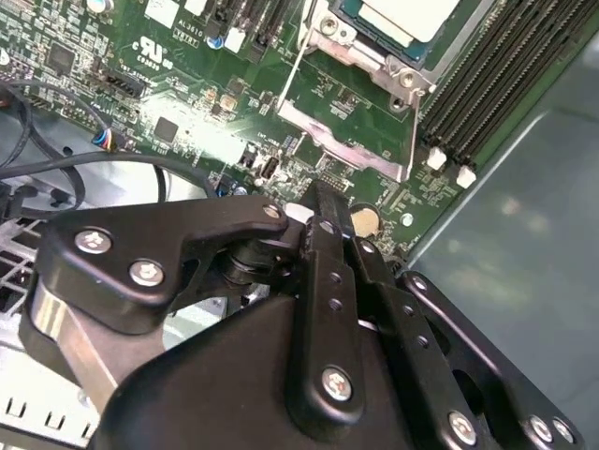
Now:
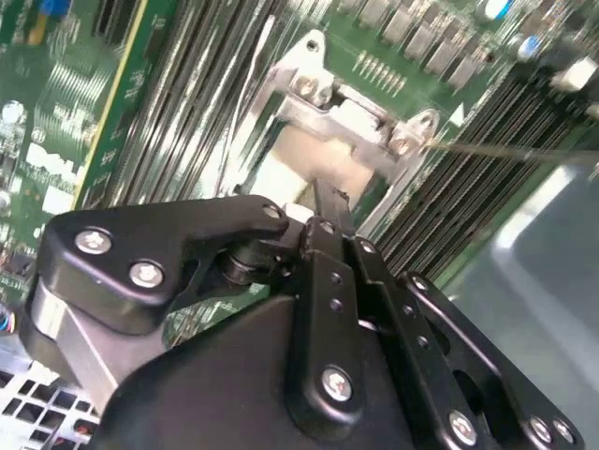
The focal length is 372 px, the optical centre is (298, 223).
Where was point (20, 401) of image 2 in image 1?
hidden
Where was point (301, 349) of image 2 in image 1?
on the gripper
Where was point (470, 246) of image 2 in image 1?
[561, 59]
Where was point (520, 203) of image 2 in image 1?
out of view
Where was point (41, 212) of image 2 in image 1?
[142, 19]
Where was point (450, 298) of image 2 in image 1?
[539, 116]
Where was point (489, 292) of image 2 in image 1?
[587, 90]
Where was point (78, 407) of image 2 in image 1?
hidden
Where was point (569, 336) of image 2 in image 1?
out of view
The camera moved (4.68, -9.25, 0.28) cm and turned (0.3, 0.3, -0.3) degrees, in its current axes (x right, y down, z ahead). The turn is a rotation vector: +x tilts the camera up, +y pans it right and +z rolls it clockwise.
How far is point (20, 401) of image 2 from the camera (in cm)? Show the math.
Same point in image 1: hidden, so can't triangulate
Estimated depth: about 22.4 cm
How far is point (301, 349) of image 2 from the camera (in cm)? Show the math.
Same point in image 1: it moves with the camera, so can't triangulate
Estimated depth: about 6.8 cm
